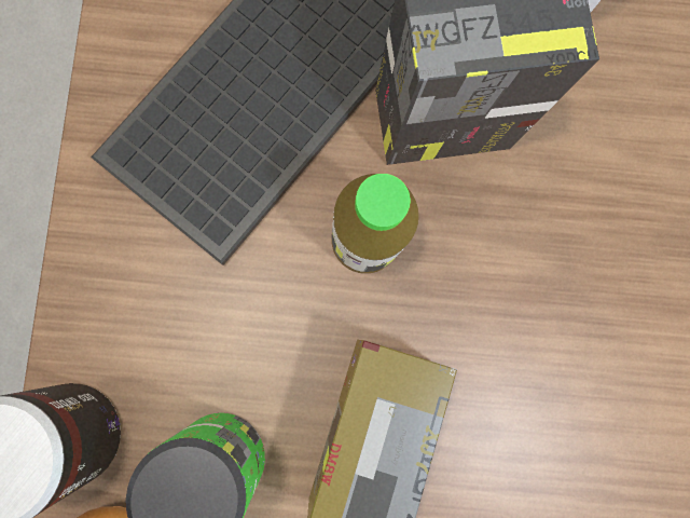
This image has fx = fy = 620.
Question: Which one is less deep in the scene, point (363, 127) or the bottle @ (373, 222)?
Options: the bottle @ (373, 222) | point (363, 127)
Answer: the bottle @ (373, 222)

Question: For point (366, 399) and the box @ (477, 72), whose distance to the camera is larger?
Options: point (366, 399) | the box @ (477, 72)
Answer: point (366, 399)

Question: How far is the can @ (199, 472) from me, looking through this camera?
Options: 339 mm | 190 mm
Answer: 339 mm

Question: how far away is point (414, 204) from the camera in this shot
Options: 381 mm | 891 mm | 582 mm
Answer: 381 mm

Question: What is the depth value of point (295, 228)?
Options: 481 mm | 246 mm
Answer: 481 mm

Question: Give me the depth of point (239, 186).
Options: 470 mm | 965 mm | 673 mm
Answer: 470 mm

